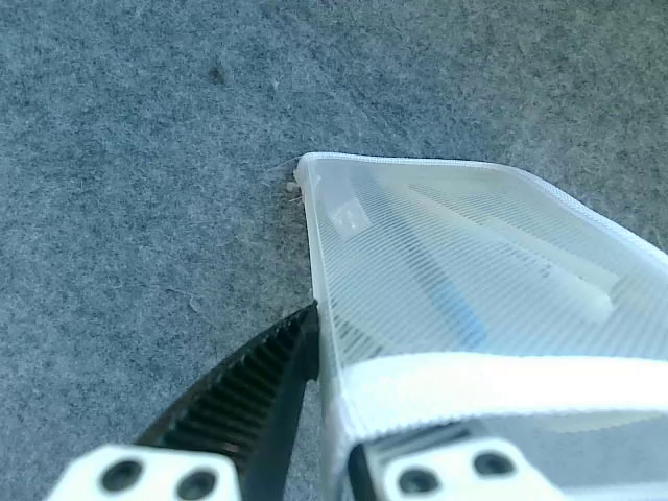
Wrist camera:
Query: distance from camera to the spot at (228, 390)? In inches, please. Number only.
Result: 3.9
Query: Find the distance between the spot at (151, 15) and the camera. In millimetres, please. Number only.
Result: 268
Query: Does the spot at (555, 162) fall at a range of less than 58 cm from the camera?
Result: Yes.
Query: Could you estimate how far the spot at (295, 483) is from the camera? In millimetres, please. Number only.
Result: 260
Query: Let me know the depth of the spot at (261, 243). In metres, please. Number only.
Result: 0.266
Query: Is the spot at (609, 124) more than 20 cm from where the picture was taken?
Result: Yes.
